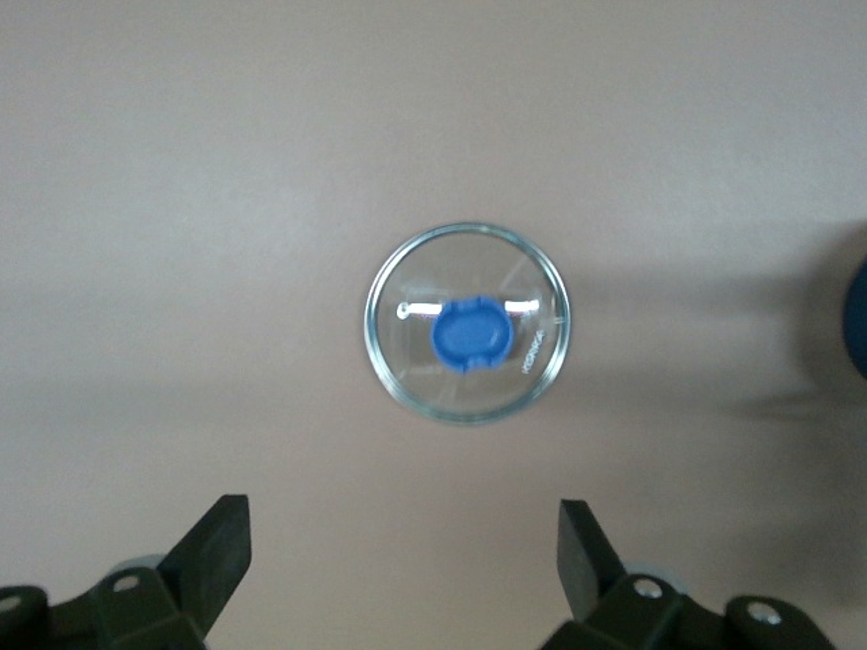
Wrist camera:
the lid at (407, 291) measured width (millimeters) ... 176
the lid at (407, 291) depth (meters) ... 0.45
